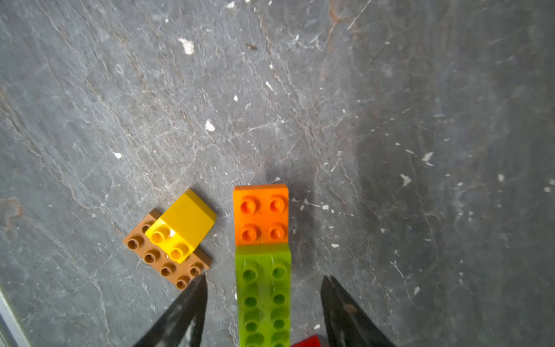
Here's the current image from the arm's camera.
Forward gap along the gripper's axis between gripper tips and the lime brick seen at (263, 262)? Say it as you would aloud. One centimetre.
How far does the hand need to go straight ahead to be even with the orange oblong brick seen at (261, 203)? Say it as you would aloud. Three centimetres.
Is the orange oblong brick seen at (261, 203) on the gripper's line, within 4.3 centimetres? Yes.
